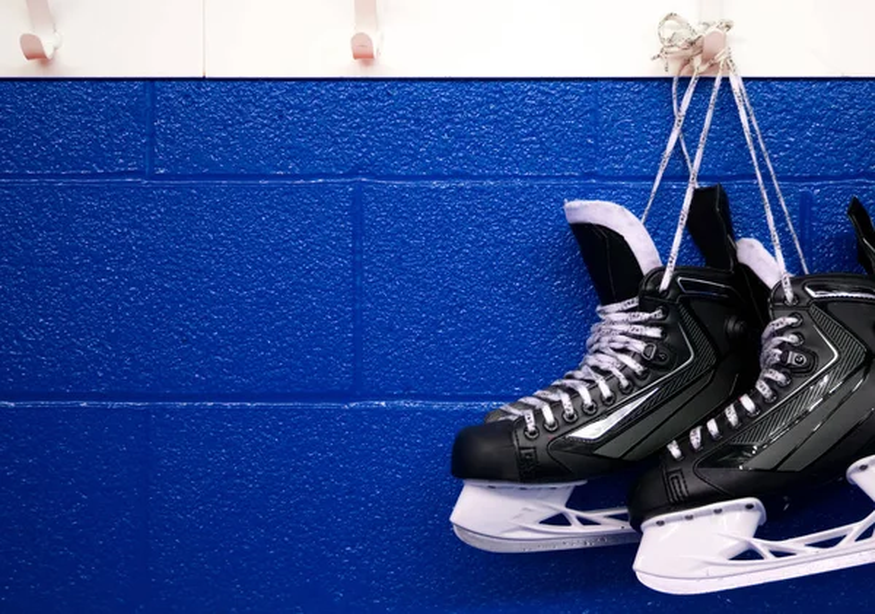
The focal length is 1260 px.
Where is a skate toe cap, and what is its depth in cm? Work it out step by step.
Location: (486, 452)
Edge pixels: (452, 460), (515, 447)
Size in the image = √((515 - 452)² + (460 - 447)²) = 64 px
Actual size ≈ 5.5 cm
Depth = focal length × actual size / size in the image = 1260 × 5.5 / 64 = 108.3 cm
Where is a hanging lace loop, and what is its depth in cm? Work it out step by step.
Location: (761, 184)
Edge pixels: (732, 61), (794, 301)
Size in the image = √((794 - 732)² + (301 - 61)²) = 248 px
Actual size ≈ 23.0 cm
Depth = focal length × actual size / size in the image = 1260 × 23.0 / 248 = 116.9 cm
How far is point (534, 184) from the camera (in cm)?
119.9
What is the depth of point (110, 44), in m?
1.207
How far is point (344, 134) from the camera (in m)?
1.208
